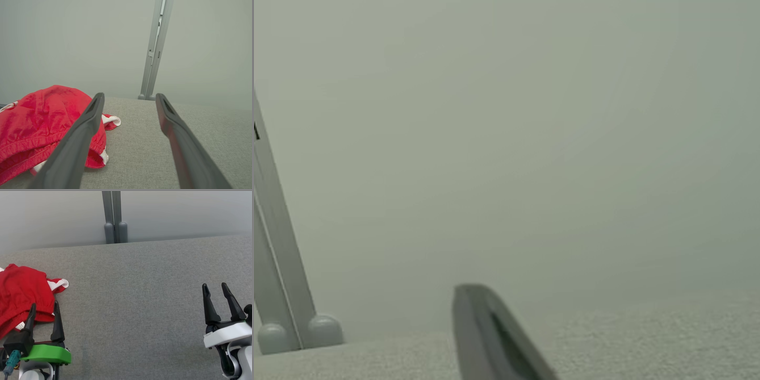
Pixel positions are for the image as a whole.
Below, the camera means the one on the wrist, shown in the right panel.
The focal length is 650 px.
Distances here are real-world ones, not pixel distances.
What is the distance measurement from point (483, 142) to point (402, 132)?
0.082 metres

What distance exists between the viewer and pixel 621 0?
2.207 feet

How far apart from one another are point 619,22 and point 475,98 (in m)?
0.143

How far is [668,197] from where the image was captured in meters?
0.736

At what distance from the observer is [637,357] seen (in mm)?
399

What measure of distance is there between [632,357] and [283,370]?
0.735ft

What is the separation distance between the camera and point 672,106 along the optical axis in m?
0.708

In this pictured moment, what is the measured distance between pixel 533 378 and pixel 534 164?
619 mm

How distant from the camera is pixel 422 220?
0.718 metres

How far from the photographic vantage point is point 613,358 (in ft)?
1.304

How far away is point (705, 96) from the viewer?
708 millimetres

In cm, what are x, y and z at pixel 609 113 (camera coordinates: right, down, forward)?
(9.4, -7.2, 70.3)

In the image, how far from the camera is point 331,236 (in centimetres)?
71.4

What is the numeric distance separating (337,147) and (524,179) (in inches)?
7.75

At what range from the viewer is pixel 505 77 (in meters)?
0.681

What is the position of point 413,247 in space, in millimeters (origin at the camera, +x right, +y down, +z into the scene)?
(-99, 64, 727)

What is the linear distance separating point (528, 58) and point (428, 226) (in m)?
0.198

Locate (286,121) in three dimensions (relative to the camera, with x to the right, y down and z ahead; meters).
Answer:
(-0.228, -0.076, 0.669)
